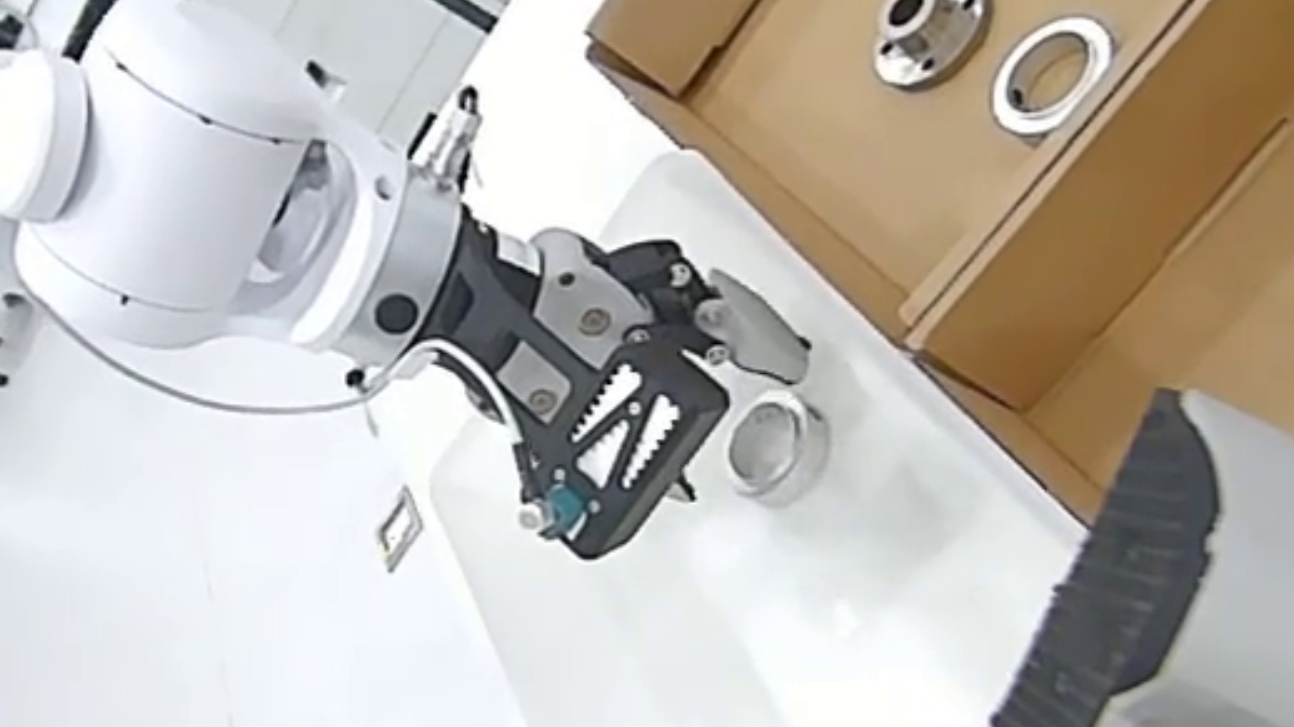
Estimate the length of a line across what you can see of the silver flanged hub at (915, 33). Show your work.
Actual span ≈ 5.1 cm
Edge pixels: (874, 44), (991, 16)
Span in the image = √((991 − 874)² + (44 − 16)²) = 120 px
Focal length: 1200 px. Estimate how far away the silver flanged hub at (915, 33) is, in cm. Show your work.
Distance = focal length × actual span / span in the image = 1200 × 5.1 / 120 = 51.0 cm
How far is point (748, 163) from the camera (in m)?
0.581
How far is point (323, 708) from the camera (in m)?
2.238
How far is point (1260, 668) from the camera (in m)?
0.074
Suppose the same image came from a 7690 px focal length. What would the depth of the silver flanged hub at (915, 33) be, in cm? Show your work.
Distance = focal length × actual span / span in the image = 7690 × 5.1 / 120 = 326.8 cm
